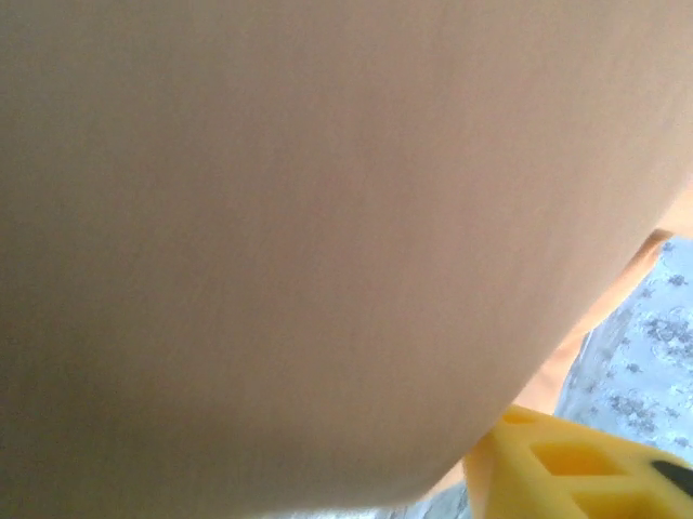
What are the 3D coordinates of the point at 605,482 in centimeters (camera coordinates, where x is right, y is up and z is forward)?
(3.5, -3.1, 5.8)

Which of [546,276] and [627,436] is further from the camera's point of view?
[627,436]

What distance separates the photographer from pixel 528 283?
6.1 centimetres

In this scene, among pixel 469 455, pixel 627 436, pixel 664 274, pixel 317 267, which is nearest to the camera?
pixel 317 267

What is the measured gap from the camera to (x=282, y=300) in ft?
0.16

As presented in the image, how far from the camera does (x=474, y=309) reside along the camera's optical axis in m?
0.06

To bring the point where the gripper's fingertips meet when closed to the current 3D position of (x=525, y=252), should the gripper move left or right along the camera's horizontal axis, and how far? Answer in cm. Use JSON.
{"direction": "right", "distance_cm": 2.3}

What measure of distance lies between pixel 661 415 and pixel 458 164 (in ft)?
1.72

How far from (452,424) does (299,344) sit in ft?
0.10

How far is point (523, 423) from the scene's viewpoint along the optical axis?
75 millimetres

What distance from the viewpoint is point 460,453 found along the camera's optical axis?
0.07 meters

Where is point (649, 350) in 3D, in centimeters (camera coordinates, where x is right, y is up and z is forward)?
(29.6, -9.0, 41.9)

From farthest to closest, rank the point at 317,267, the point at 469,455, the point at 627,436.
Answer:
the point at 627,436 → the point at 469,455 → the point at 317,267

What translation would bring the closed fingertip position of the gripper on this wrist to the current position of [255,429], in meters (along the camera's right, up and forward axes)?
(-0.013, 0.014, -0.041)

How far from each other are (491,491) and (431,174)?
0.05 metres

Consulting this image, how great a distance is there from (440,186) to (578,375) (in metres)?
0.35

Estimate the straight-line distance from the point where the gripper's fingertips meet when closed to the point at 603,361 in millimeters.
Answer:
379

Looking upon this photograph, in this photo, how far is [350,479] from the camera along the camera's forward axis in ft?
0.20

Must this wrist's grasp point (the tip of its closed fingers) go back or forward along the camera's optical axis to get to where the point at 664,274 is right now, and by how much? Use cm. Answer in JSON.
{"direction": "forward", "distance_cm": 28.4}

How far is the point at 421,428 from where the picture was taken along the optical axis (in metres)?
0.06

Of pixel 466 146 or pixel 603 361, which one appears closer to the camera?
pixel 466 146

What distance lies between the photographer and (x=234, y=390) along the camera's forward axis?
0.05 metres

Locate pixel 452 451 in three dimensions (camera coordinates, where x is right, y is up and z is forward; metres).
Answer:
(0.016, -0.031, 0.069)

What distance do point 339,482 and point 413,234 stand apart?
0.04 metres

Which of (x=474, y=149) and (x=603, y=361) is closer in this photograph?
(x=474, y=149)

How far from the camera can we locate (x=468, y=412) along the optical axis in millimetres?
67
